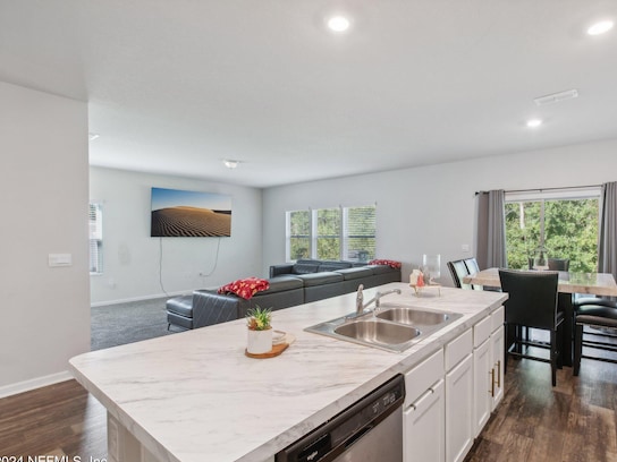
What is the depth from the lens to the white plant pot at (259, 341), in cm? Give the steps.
Opposite edges: (246, 341), (272, 341)
Actual size across the line of sight ≈ 9.8 cm
Size in the image = 272 − 246 = 26 px
Focal length ≈ 330 px
Distance = focal length × actual size / size in the image = 330 × 9.8 / 26 = 124.4 cm
